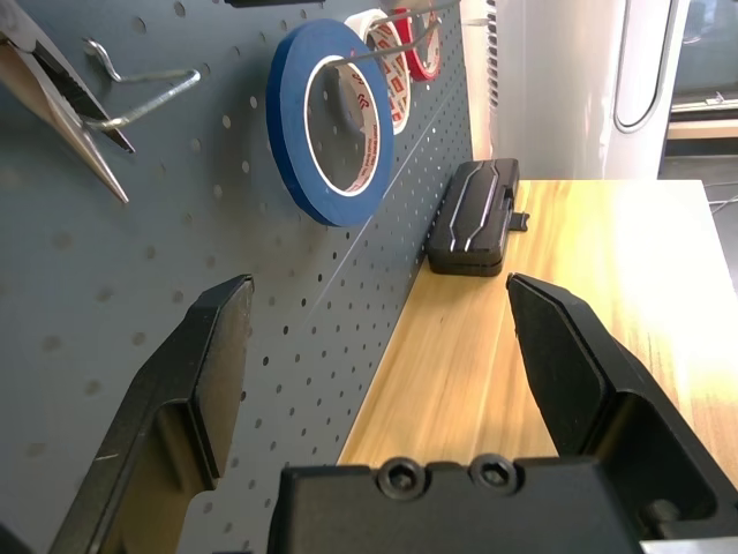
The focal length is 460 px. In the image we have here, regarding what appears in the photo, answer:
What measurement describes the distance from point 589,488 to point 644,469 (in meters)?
0.029

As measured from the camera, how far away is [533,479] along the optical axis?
0.201ft

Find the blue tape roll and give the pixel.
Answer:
(329, 121)

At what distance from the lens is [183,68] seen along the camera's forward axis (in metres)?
0.188

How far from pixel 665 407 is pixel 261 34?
0.238 meters

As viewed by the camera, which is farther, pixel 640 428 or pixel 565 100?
pixel 565 100

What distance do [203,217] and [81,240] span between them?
5.8 cm

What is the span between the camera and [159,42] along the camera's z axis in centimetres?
17.7

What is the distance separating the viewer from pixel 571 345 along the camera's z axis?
9.7 centimetres

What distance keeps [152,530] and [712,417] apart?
15.12 inches

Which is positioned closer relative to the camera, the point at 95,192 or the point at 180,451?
the point at 180,451

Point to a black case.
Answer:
[473,221]

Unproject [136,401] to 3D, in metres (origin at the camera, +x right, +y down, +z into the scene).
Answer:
(-0.040, 0.021, 0.078)

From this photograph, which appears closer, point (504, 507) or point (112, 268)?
point (504, 507)

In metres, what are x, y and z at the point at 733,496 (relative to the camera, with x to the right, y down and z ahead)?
(0.053, 0.031, 0.065)

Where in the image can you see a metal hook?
(165, 100)

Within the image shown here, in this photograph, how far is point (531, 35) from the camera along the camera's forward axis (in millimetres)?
857

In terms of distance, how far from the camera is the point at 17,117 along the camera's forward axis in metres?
0.134

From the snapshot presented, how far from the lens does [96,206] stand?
0.158 meters

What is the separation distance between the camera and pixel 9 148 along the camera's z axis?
13.2cm
